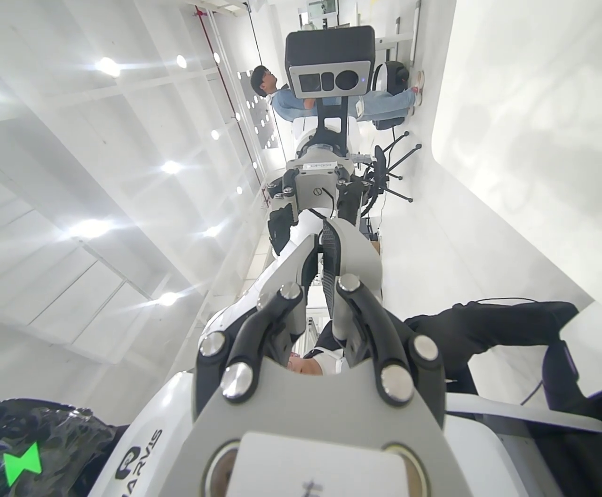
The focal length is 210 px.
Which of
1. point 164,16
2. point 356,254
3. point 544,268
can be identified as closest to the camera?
point 356,254

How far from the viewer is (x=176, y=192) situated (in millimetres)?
4064

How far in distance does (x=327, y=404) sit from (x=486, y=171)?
1.276 ft

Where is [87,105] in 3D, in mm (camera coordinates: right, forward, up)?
(-3356, 3025, 1840)

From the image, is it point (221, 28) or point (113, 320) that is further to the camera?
point (221, 28)

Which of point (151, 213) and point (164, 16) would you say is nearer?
point (151, 213)

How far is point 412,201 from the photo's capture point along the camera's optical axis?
2.535 m

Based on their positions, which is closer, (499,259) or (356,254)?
(356,254)

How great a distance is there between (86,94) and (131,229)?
2.004 metres

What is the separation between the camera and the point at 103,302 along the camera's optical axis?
2948mm

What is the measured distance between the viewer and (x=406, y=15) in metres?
2.160

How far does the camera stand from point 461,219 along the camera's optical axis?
1.567 m

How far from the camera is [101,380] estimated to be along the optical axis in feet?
9.245

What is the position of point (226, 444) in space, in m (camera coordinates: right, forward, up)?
(-0.022, 0.049, -0.050)

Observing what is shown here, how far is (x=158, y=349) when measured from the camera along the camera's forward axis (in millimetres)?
3472

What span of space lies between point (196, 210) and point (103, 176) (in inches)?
58.03

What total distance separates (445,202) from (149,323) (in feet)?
14.880

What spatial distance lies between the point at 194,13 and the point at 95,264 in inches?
234.28

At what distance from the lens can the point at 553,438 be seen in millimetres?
443

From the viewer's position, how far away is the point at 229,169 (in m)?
5.378

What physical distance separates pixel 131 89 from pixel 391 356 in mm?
5331

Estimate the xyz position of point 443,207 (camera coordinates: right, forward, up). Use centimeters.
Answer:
(109.0, 183.1, 22.0)

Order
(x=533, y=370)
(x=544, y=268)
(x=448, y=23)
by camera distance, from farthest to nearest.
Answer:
(x=448, y=23), (x=533, y=370), (x=544, y=268)
